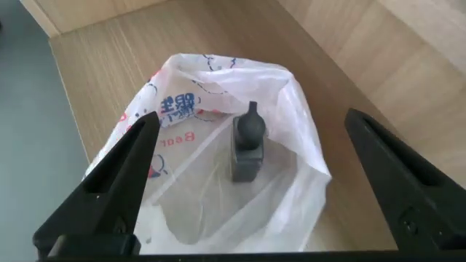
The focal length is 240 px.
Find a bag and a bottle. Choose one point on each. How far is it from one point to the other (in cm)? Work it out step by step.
Bag: at (207, 215), depth ≈ 34.0 cm
Bottle: at (248, 132), depth ≈ 25.4 cm
Offset in the image plane ≈ 13.1 cm
Depth offset = 34.0 − 25.4 = 8.6 cm
Total distance = √(offset in the image plane² + depth offset²) = √(13.1² + 8.6²) = 15.7 cm
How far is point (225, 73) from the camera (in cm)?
32.3
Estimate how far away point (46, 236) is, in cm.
6.2
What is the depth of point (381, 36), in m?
0.364
